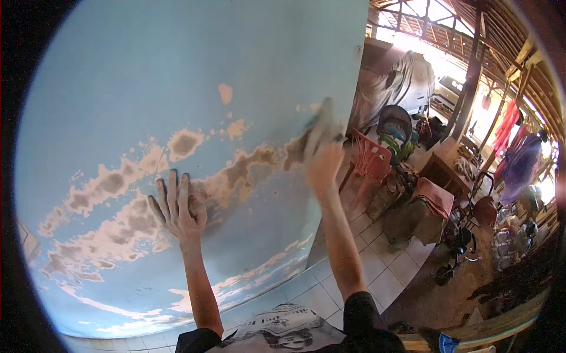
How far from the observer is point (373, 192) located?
65.53 inches

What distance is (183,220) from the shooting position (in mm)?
266

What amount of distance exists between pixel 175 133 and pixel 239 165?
13.6 cm

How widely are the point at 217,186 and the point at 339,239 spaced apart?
258 millimetres

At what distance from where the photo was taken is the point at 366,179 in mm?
1710

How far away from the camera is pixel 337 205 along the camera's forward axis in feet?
1.126

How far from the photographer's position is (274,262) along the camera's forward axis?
794mm

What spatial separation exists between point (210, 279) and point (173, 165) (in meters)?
0.525

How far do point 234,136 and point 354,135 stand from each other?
4.489 ft

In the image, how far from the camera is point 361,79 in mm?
2019

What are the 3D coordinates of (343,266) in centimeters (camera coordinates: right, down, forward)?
(10.5, 18.0, 34.0)

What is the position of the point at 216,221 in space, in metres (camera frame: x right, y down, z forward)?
(-0.169, 0.090, 0.368)

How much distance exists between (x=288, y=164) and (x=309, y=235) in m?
0.522

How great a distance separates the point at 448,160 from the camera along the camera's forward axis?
1637mm

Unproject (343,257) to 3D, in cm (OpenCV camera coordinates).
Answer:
(10.4, 15.8, 33.8)

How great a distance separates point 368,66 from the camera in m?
1.941

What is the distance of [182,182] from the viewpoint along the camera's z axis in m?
0.253
